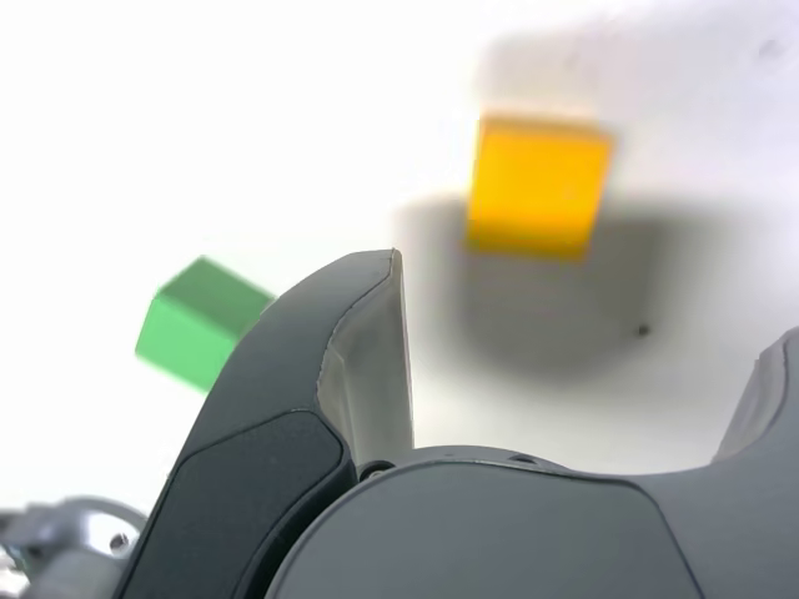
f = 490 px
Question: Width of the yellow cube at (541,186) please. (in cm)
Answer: 4.1 centimetres

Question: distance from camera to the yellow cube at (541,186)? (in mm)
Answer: 155 millimetres

